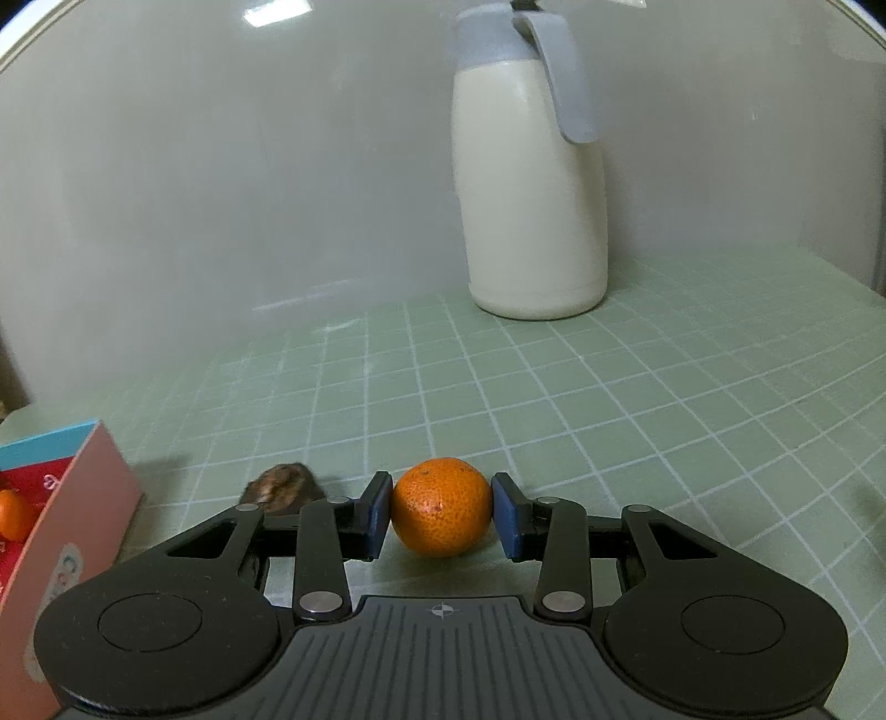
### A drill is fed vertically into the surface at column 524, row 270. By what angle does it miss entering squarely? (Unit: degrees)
90 deg

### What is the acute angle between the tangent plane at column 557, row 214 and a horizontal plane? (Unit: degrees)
88 deg

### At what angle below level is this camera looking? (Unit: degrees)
29 deg

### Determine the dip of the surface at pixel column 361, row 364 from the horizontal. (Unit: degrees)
0 deg

